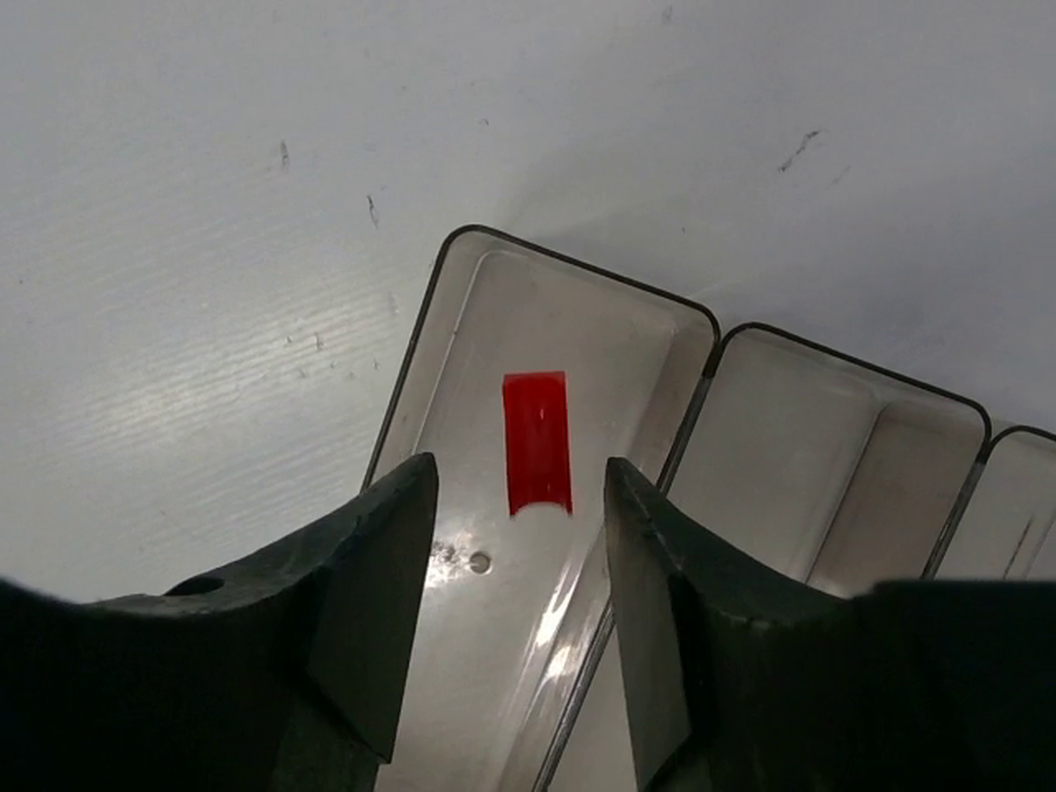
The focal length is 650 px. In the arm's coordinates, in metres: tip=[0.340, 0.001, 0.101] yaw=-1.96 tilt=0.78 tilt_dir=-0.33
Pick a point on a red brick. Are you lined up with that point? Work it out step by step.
Red brick: pixel (537, 439)
Where the gripper would land if lowered vertically: (524, 459)
Gap right in the picture ≈ 0.003 m
Gap up in the picture ≈ 0.005 m
Picture right, in the arm's axes = (cos(yaw), sin(yaw)) = (cos(-1.96), sin(-1.96)) = (-0.379, -0.925)
Picture up, in the arm's axes = (-sin(yaw), cos(yaw)) = (0.925, -0.379)
Move = gap right × picture right + gap up × picture up = 0.003 × (-0.379, -0.925) + 0.005 × (0.925, -0.379) = (0.003, -0.005) m
Goal = tip + move = (0.340, 0.001) + (0.003, -0.005) = (0.343, -0.004) m
Length of the move = √(0.003² + (-0.005)²) = 0.006 m
Lined up (within 0.02 m)? 0.006 < 0.02, so yes
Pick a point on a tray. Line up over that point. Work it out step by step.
Tray: pixel (573, 266)
Where the gripper would land if lowered vertically: (524, 459)
Gap right in the picture ≈ 0.011 m
Gap up in the picture ≈ 0.055 m
Picture right, in the arm's axes = (cos(yaw), sin(yaw)) = (cos(-1.96), sin(-1.96)) = (-0.379, -0.925)
Picture up, in the arm's axes = (-sin(yaw), cos(yaw)) = (0.925, -0.379)
Move = gap right × picture right + gap up × picture up = 0.011 × (-0.379, -0.925) + 0.055 × (0.925, -0.379) = (0.047, -0.031) m
Goal = tip + move = (0.340, 0.001) + (0.047, -0.031) = (0.387, -0.030) m
Length of the move = √(0.047² + (-0.031)²) = 0.056 m
Already lined up (within 0.02 m)? 0.056 ≥ 0.02, so no
